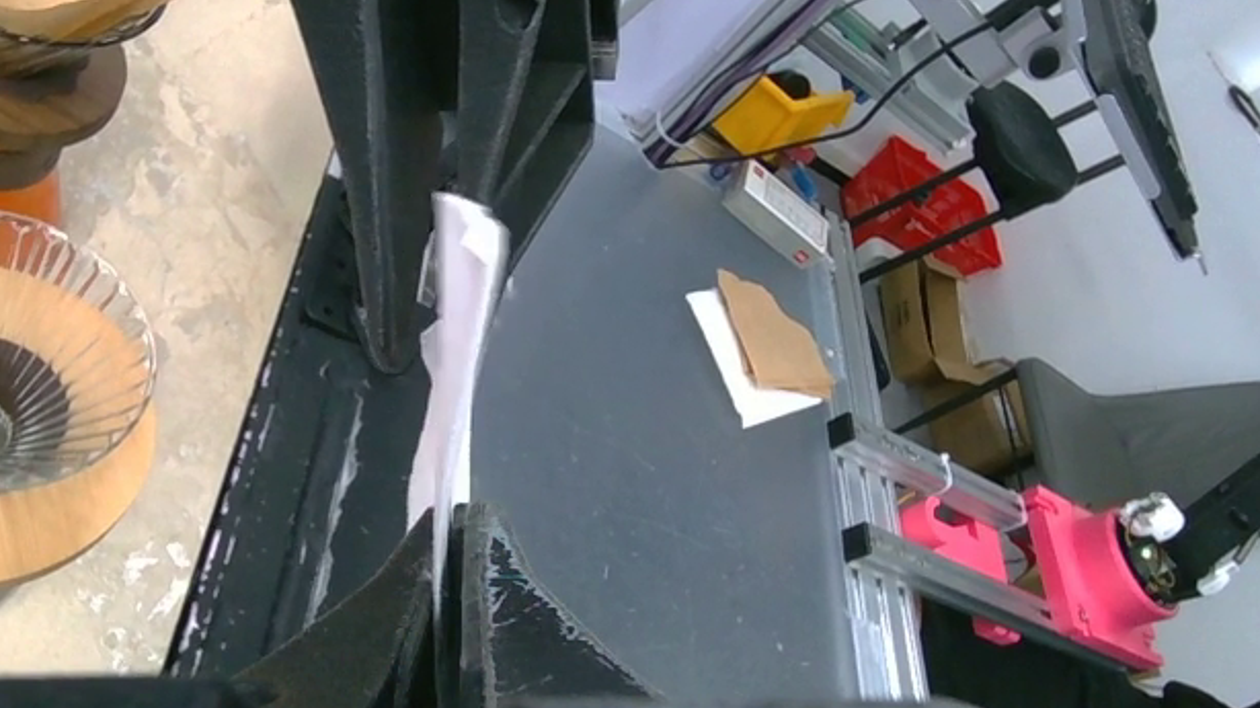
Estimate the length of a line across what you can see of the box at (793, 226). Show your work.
Actual size ≈ 12.1 cm
Edge pixels: (737, 182), (826, 252)
Apparent size = sqrt((826 - 737)^2 + (252 - 182)^2) = 113 px
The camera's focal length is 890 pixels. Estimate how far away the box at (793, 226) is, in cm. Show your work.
Distance = focal length * actual size / apparent size = 890 * 12.1 / 113 = 95.3 cm
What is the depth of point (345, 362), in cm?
56.4
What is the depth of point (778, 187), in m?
0.91
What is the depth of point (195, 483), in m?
0.48
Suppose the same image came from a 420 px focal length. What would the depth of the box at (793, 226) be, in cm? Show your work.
Distance = focal length * actual size / apparent size = 420 * 12.1 / 113 = 45.0 cm
